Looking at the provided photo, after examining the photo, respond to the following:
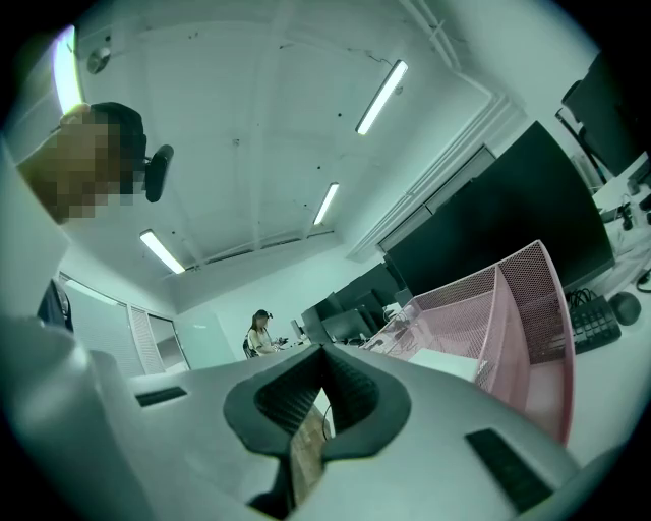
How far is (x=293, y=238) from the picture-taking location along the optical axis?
4.013 m

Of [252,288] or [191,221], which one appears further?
[252,288]

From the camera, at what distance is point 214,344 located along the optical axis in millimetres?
2321

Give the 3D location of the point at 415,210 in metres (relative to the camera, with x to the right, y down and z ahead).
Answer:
(1.926, -1.116, 2.946)

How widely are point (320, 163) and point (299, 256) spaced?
7.216ft

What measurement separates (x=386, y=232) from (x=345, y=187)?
143.9 centimetres

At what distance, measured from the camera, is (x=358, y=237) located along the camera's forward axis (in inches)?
156.24

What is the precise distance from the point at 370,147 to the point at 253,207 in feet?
8.232

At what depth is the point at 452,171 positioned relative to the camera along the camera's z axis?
2.064m

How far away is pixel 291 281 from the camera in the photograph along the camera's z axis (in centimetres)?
345.1

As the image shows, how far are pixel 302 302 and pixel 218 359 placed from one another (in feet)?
6.746

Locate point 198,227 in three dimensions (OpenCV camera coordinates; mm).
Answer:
(-2271, -617, 2252)

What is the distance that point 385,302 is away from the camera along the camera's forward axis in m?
1.089

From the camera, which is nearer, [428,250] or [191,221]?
[428,250]

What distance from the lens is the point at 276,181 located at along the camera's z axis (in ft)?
7.982

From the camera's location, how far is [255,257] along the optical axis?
135.06 inches

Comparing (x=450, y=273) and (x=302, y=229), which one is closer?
(x=450, y=273)
